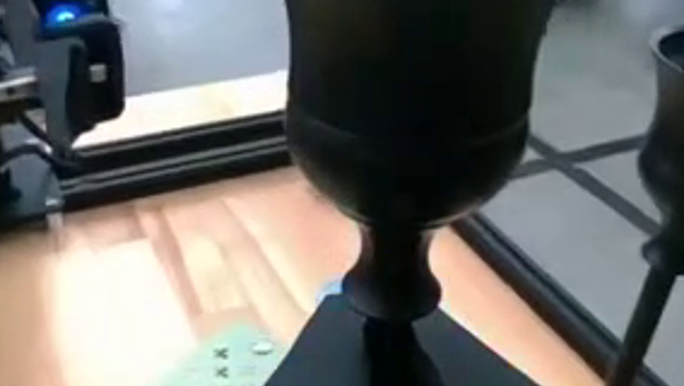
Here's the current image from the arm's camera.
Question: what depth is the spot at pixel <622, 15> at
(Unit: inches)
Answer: 134.5 in

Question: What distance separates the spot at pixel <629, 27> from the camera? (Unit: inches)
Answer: 129.5 in

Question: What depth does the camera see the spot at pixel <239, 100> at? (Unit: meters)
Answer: 0.824 m

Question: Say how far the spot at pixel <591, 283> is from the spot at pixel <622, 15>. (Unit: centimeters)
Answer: 191.1 cm

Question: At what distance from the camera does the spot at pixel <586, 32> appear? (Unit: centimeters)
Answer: 321.6 cm

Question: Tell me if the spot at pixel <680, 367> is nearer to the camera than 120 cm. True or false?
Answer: false

